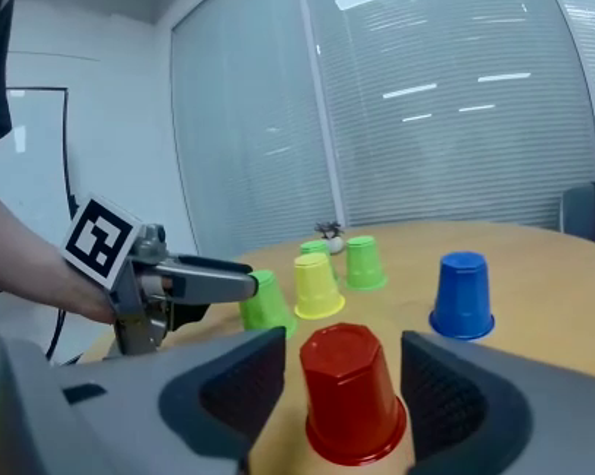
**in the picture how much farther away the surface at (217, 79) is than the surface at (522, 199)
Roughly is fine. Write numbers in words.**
fifty-seven centimetres

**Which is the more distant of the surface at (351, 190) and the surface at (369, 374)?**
the surface at (351, 190)

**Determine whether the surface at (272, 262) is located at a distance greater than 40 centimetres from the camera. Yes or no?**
yes

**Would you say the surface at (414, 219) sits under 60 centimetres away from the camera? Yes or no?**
no

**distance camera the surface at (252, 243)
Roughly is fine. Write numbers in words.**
one hundred twenty-four centimetres

